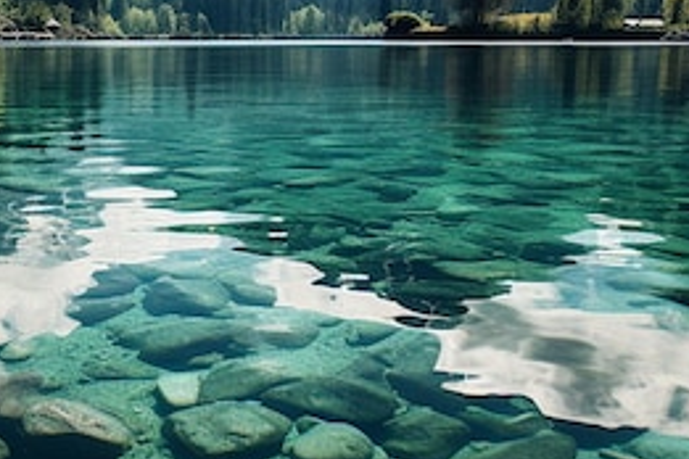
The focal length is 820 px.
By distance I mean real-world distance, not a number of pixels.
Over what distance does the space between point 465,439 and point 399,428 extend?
35 cm

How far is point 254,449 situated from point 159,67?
4514cm

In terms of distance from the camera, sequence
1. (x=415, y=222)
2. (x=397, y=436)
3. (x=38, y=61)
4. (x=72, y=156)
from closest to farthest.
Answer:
(x=397, y=436) < (x=415, y=222) < (x=72, y=156) < (x=38, y=61)

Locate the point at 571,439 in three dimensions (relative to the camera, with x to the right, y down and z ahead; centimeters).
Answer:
(116, 112, 470)

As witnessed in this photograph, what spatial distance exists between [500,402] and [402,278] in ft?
8.18

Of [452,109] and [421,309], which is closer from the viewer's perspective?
[421,309]

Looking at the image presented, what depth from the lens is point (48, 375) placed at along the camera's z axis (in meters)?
4.92

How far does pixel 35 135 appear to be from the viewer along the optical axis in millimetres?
15743

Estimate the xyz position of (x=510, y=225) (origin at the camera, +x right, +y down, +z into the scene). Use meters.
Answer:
(1.80, -0.05, 9.81)

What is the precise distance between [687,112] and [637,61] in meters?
34.0

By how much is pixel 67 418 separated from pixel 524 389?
9.09 ft

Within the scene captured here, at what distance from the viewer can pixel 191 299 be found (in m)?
6.49

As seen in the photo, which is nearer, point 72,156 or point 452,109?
point 72,156

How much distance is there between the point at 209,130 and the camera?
18.1 metres

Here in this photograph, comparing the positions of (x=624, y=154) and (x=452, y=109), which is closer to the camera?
(x=624, y=154)

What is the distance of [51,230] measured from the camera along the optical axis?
8279mm

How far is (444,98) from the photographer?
88.3 feet

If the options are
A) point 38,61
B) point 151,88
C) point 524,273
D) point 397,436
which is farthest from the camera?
point 38,61

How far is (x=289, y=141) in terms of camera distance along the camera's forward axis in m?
16.7

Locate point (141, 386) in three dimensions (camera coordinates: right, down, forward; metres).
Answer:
(-1.27, 0.98, 4.97)

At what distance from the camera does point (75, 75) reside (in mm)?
37073

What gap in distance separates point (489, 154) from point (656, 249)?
6396 mm

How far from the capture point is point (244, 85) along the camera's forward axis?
33012 millimetres
